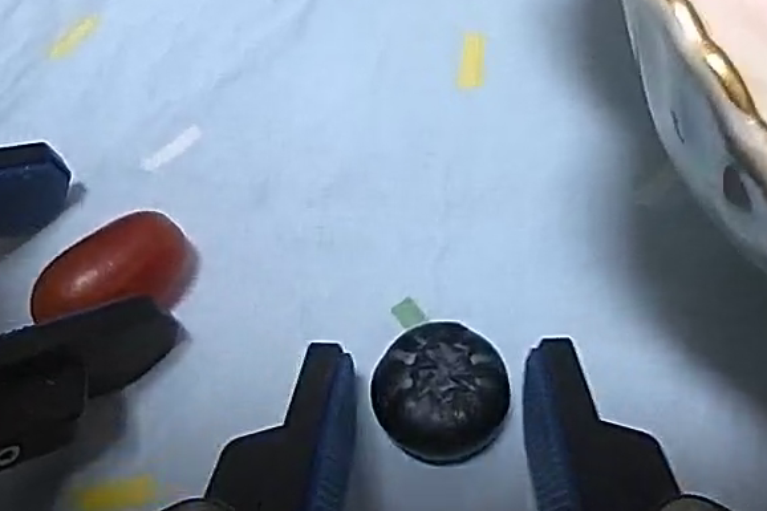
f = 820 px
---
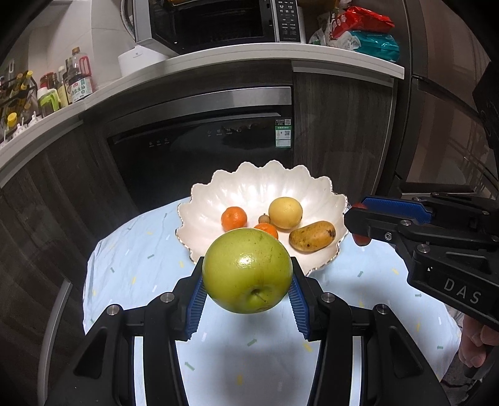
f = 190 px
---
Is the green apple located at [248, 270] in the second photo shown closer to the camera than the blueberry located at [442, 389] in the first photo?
yes

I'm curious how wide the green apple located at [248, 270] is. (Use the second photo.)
4.5 cm

